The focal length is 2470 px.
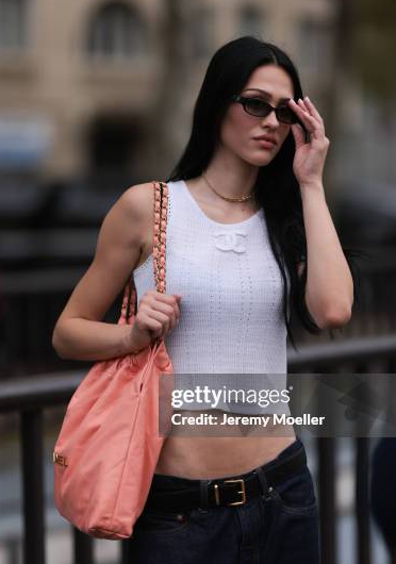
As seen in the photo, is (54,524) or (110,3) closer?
(54,524)

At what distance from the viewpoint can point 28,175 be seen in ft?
203

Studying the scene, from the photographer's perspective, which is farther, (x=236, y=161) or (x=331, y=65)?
(x=331, y=65)

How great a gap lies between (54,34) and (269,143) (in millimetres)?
57210

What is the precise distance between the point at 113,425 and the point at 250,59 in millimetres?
831

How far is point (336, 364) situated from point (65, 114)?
2146 inches

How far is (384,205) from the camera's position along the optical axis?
44.4m

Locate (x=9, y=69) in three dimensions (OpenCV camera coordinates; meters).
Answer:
(-4.65, -5.23, 60.78)

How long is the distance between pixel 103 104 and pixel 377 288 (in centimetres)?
4550

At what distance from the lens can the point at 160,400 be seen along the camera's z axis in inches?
202

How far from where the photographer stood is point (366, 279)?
18454mm

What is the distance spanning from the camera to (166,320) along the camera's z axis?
16.3ft

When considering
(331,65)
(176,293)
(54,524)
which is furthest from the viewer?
(331,65)

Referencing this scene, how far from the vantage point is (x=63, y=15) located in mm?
61916

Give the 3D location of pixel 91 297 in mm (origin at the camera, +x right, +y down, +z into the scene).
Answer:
(-235, 34, 5418)

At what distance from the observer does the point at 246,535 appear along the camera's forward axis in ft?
17.1

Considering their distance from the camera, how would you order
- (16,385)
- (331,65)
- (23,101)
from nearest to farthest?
(16,385)
(331,65)
(23,101)

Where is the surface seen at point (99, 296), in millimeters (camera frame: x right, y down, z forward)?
(-216, 31, 5402)

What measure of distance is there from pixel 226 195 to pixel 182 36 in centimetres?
2581

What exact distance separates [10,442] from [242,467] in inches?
381

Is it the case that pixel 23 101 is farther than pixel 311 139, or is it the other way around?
pixel 23 101

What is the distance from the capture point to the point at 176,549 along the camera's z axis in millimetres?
5161

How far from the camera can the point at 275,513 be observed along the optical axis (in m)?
5.29
